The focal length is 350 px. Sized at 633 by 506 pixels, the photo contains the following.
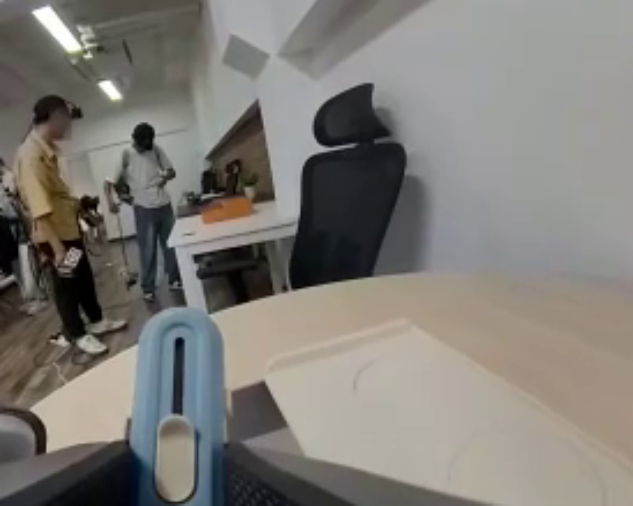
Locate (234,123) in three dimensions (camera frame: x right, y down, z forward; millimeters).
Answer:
(-721, -1248, 3161)

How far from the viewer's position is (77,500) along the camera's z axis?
0.190 feet

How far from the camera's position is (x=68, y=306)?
1.81 meters

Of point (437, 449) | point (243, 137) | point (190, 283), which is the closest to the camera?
point (437, 449)

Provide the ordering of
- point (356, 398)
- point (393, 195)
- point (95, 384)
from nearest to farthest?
point (356, 398), point (95, 384), point (393, 195)

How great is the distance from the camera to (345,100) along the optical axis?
120.9cm

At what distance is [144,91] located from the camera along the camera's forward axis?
177.63 inches

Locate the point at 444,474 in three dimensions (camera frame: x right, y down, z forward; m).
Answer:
(0.076, 0.114, 0.175)

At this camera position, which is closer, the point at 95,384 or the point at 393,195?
the point at 95,384

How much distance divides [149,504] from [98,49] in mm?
4628

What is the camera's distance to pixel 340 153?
1.30 m

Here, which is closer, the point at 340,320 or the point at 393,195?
the point at 340,320

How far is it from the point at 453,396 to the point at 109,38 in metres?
4.46

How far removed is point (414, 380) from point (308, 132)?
5.367 ft

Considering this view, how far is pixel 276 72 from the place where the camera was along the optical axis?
5.358ft

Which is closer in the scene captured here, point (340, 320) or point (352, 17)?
point (340, 320)

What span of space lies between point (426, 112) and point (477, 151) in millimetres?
215

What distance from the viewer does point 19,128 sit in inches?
138.57

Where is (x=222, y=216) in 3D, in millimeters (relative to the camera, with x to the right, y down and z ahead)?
(-461, -191, 1711)

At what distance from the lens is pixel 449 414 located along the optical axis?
0.22 m

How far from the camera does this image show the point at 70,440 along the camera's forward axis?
276 millimetres

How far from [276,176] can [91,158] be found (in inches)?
156.20

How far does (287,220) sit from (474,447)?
4.550ft
